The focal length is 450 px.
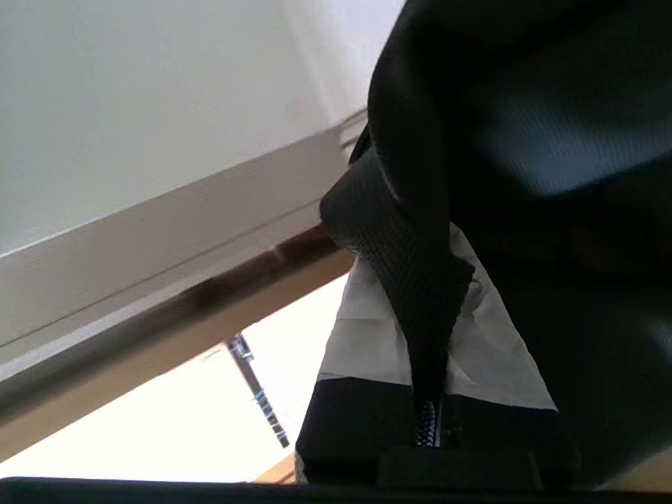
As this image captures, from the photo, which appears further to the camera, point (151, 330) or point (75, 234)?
point (151, 330)

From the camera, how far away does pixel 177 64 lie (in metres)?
0.548

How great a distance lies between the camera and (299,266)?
2.530 ft

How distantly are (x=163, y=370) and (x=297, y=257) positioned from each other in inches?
10.67

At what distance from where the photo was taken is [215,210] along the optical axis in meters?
0.584

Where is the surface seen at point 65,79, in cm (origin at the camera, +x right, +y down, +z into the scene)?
(-29.0, -18.5, 50.4)

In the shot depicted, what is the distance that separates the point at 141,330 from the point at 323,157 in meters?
0.377

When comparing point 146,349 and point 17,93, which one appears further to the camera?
point 146,349

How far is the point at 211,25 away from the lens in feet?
1.833

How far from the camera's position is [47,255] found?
0.512 metres

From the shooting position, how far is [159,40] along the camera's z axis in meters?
0.539

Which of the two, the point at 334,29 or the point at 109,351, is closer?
the point at 334,29

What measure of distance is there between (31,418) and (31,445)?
0.109 ft

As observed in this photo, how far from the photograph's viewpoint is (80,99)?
510 millimetres

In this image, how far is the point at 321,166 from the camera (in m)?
0.627

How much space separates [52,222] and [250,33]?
32.0 cm

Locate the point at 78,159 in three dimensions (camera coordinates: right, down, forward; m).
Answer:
(-0.279, -0.100, 0.511)

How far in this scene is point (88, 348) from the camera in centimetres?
65.6

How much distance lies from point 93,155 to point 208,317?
299mm

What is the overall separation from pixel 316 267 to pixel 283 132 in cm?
25.2

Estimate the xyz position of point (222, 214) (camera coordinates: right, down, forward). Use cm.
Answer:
(-14.4, -4.8, 58.8)
